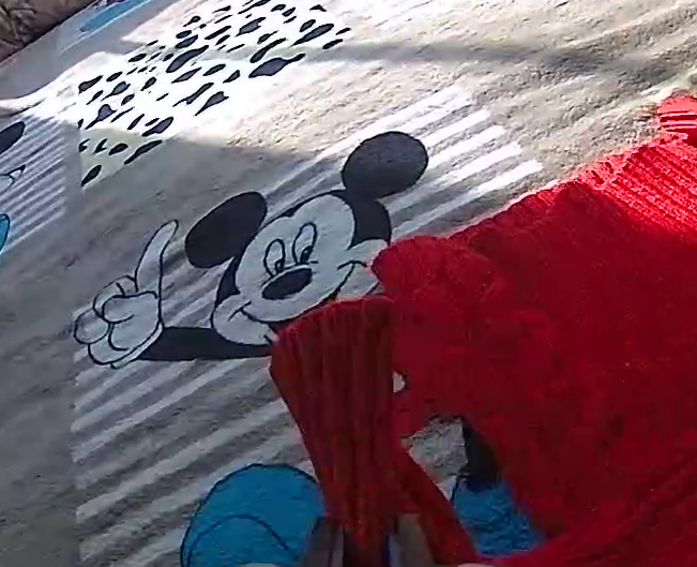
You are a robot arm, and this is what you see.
[request] Range to the surface at (x=220, y=100)? Use cm. A rough figure will do. Return JSON.
[reply] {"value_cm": 66}
[request] The surface at (x=72, y=300) is how far from the camera? Use cm. A rough figure will do. Return JSON.
[reply] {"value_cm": 52}
[request] Which one is closer to the lens, the surface at (x=570, y=419) or the surface at (x=126, y=293), in this image? Return JSON.
[reply] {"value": "surface at (x=570, y=419)"}
